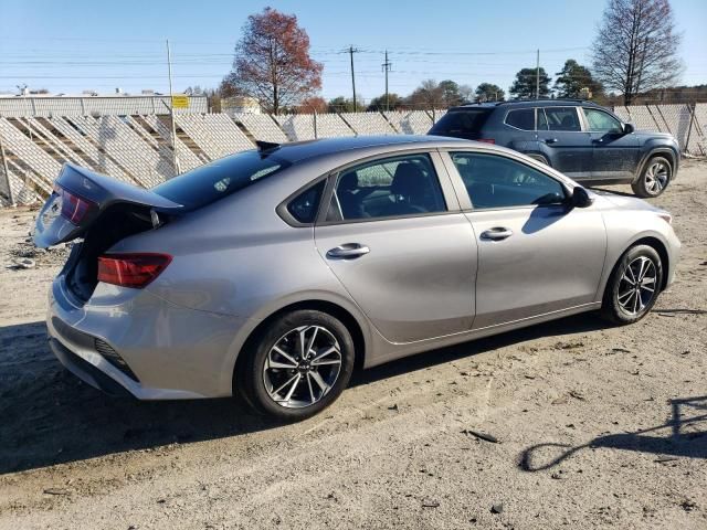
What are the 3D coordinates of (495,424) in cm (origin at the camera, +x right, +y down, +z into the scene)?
(83, 93, 354)

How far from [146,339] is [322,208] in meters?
1.24

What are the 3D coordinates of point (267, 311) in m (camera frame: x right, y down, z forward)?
(-0.47, 0.26, 3.30)

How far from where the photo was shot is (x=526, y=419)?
360cm

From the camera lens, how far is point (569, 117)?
1118 centimetres

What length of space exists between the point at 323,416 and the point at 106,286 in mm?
1463

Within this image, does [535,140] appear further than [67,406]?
Yes

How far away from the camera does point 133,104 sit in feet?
186

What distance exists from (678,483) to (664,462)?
0.18 meters

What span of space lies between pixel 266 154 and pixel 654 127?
22.9 m

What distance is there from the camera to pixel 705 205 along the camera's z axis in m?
11.2

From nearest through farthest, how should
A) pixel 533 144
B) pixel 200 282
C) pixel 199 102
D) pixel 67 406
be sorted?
pixel 200 282
pixel 67 406
pixel 533 144
pixel 199 102

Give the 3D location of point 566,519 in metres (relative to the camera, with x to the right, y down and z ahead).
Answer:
(0.95, 1.13, 2.70)

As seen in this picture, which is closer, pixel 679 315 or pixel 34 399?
pixel 34 399

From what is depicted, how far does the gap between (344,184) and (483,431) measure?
65.9 inches

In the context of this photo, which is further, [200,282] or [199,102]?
[199,102]

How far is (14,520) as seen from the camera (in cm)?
277

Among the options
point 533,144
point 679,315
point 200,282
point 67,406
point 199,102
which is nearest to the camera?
point 200,282

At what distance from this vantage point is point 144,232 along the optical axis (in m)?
3.25

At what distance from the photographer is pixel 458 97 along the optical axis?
5394 centimetres

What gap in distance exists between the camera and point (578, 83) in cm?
5412

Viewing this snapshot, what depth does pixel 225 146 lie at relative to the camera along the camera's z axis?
16.2 meters

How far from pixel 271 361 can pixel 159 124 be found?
512 inches
